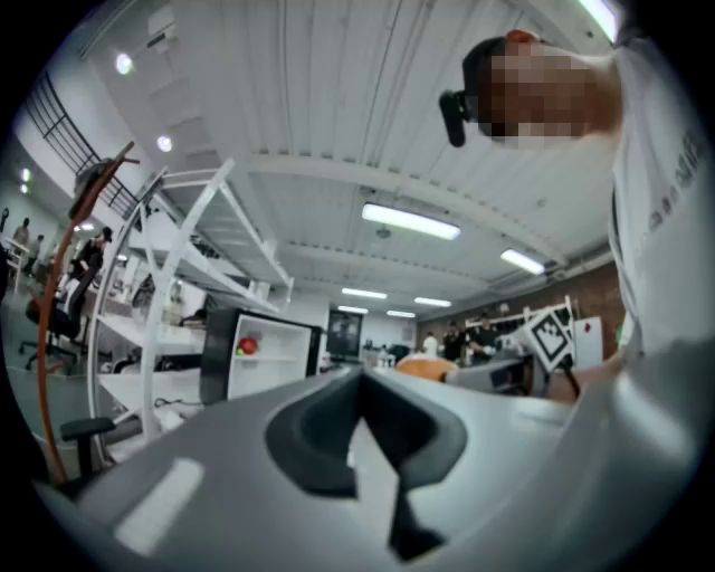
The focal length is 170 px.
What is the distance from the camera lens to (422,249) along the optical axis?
9.750 feet

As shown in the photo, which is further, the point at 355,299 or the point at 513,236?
the point at 355,299

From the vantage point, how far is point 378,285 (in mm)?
4783

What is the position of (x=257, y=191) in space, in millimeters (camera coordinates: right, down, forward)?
(-1277, -1194, 1775)

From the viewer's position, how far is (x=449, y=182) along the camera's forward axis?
1.578 metres

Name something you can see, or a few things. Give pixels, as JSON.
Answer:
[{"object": "fridge", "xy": [264, 353]}]

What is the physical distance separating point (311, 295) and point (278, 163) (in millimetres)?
4307

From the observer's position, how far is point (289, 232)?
2858mm

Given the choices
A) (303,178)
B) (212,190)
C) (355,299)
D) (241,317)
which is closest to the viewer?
(241,317)

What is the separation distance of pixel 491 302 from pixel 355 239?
4221mm

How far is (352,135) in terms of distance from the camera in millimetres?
1245

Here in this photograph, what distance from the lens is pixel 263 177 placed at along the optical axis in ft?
5.569

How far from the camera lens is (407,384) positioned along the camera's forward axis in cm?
8.1

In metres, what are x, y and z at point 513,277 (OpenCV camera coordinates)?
(3.689, -0.203, 3.196)

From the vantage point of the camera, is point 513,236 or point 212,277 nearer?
point 212,277

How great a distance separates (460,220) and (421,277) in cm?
203.0

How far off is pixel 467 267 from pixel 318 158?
3.516 m

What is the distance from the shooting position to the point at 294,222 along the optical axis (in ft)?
8.483
